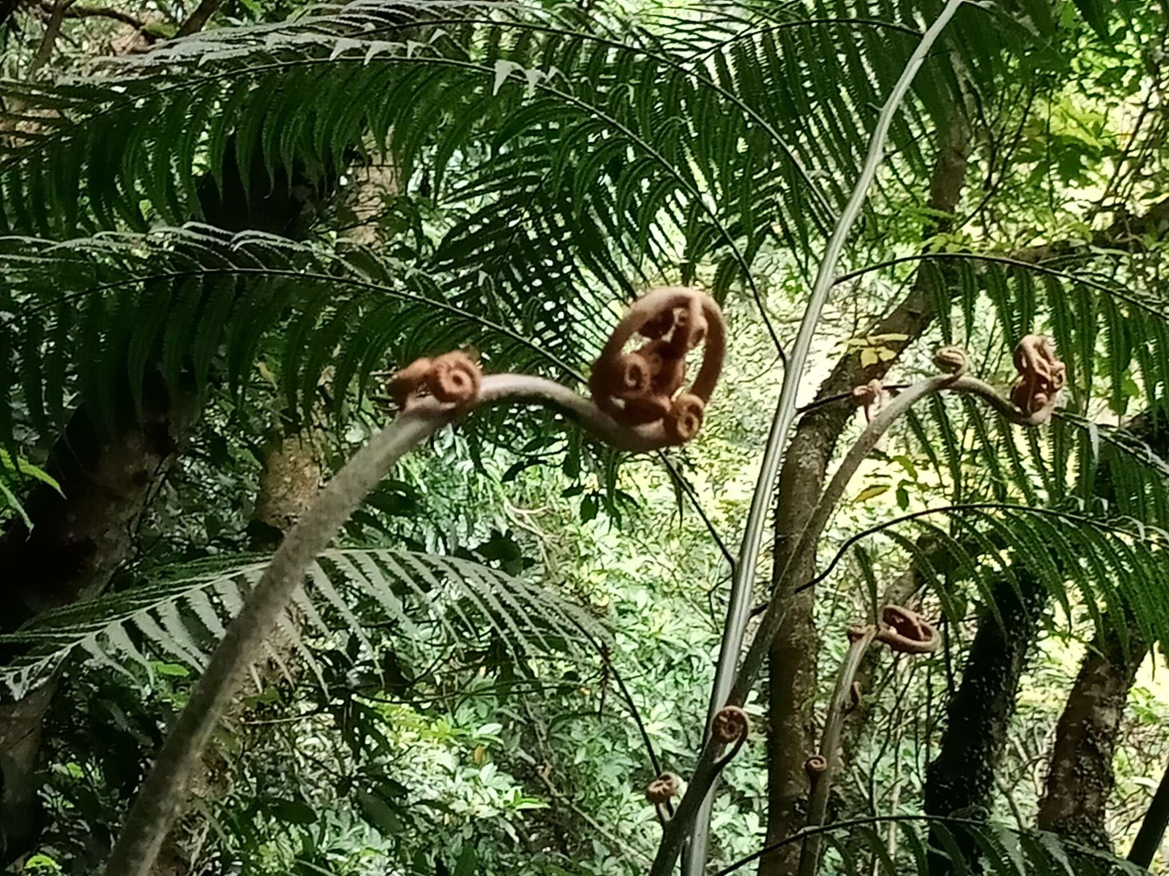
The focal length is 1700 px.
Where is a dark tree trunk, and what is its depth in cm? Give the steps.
Position in the image: (1089, 743)
Edges: (1068, 836), (1113, 628)
Size in pixels = sqrt((1113 - 1068)^2 + (836 - 628)^2) = 213 px
Actual size: about 45.0 cm
Depth = focal length * actual size / size in pixels = 1700 * 45.0 / 213 = 359.2 cm
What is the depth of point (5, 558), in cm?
305.2
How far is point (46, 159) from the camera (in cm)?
274.9
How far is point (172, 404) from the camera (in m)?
3.042
